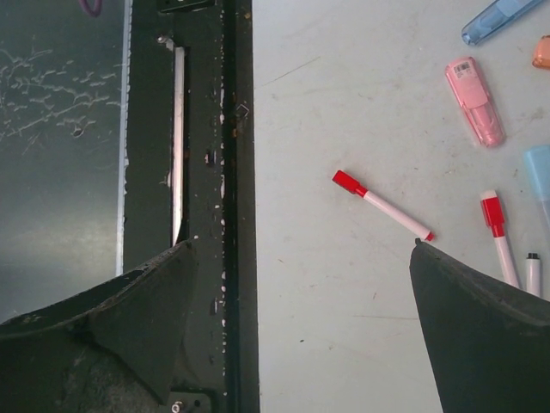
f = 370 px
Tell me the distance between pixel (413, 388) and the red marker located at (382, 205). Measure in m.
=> It comes to 0.163 m.
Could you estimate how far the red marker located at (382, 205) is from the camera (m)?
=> Estimated at 0.332 m.
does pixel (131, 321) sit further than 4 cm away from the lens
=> Yes
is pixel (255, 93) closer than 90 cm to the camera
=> Yes
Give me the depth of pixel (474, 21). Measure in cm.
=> I'd say 32.2 cm.
